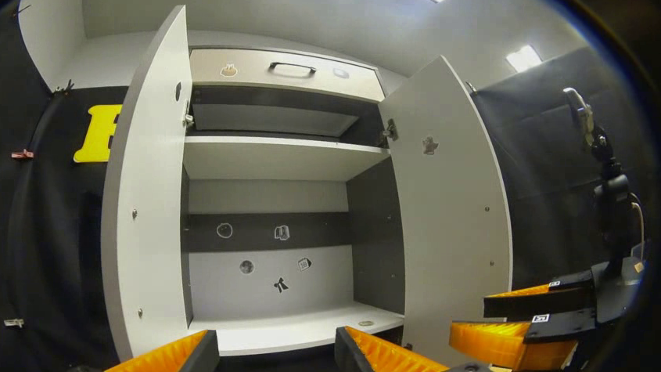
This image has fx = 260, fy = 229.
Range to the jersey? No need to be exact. Not visible
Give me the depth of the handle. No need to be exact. Approximately 24 inches
